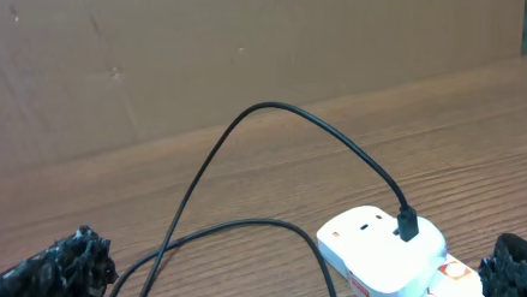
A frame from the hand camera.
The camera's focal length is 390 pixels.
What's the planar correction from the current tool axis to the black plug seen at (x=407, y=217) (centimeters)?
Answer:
Right by 6.9 cm, down by 10.3 cm
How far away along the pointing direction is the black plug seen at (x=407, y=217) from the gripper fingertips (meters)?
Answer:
0.137 m
